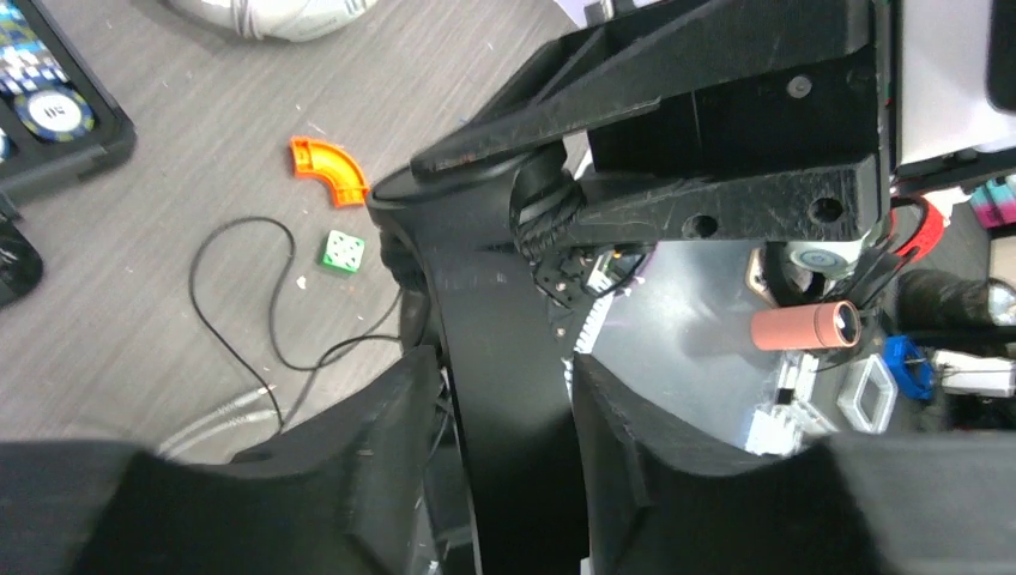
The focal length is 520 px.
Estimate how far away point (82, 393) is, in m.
0.383
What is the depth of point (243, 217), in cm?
45.9
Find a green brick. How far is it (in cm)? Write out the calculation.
Location: (344, 246)
Opposite edges: (325, 247), (363, 257)
Size in pixels = sqrt((363 - 325)^2 + (257 - 247)^2) = 39 px
Real size: about 3.5 cm
Depth = focal length * real size / size in pixels = 520 * 3.5 / 39 = 46.7 cm
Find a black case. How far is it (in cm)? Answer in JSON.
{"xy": [43, 167], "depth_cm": 34.9}
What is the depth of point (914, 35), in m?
0.125
